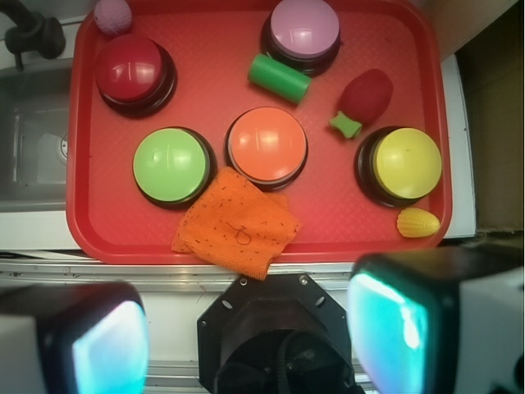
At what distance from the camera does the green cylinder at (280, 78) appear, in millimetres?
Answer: Approx. 273mm.
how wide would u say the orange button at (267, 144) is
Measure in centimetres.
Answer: Approx. 8.2cm.
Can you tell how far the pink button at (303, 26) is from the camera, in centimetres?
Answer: Approx. 26.5cm.
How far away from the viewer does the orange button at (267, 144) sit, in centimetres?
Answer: Approx. 26.9cm.
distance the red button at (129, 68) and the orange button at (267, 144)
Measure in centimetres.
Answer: Approx. 16.2cm.
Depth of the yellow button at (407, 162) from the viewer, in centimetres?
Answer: Approx. 26.3cm.
